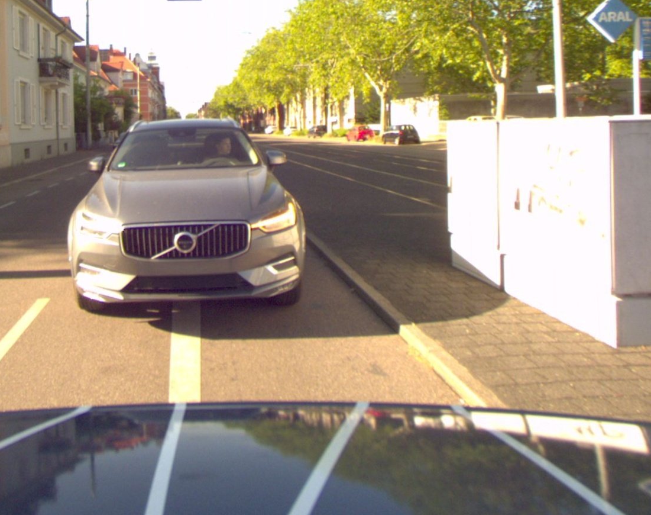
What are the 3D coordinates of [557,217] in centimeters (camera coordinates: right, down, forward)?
(148, -32, 422)

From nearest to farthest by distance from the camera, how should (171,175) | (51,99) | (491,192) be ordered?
(491,192), (171,175), (51,99)

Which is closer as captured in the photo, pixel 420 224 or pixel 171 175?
pixel 171 175

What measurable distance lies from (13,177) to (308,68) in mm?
58109

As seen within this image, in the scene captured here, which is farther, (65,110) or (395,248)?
(65,110)

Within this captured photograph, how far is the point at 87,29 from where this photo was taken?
3281 cm

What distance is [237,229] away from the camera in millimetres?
3993

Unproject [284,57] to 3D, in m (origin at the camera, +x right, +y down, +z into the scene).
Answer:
(-5.57, -26.63, 70.87)

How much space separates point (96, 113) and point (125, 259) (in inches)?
1438

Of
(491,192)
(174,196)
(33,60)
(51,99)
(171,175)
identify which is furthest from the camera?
(51,99)

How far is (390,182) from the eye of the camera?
14553 mm

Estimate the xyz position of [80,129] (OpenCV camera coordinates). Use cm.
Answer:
(-1734, -858, 3468)

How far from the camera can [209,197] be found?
4468 millimetres

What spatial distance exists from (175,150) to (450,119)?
4173 centimetres

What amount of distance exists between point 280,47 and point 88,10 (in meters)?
39.4

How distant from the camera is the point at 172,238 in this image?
12.2 ft

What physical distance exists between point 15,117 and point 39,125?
12.8 feet

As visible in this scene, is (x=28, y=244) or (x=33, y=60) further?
(x=33, y=60)

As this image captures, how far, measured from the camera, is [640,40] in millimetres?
26642

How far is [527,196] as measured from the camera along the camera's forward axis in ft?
14.8

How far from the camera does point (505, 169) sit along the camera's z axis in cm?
472

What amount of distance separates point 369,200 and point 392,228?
2913 mm

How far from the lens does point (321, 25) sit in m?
43.0
